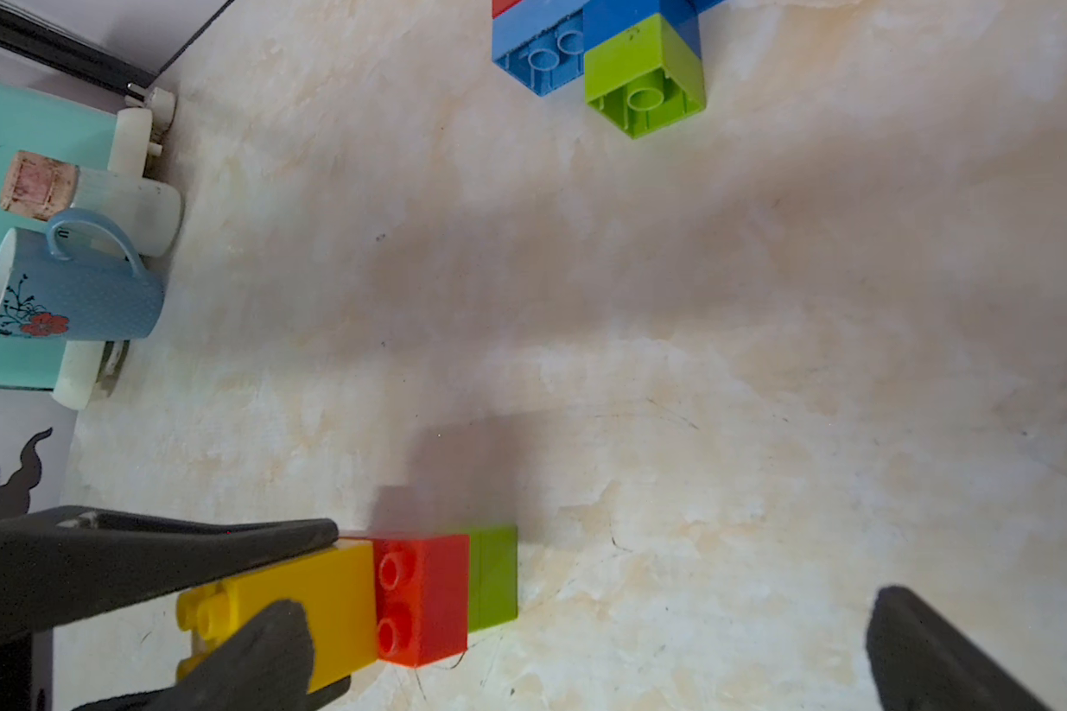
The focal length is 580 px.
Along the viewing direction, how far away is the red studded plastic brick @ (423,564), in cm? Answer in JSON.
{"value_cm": 17.5}
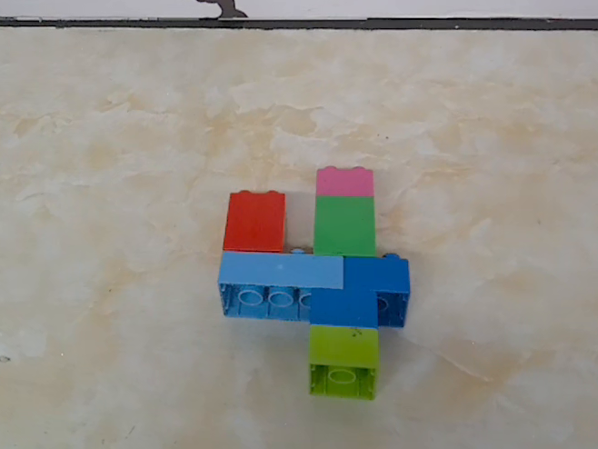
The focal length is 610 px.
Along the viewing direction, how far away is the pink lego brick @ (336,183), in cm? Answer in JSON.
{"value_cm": 34.7}
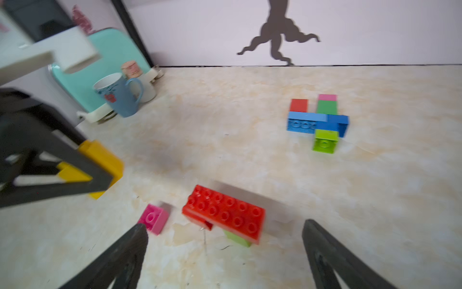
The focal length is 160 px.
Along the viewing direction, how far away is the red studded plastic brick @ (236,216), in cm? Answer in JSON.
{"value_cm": 18.6}
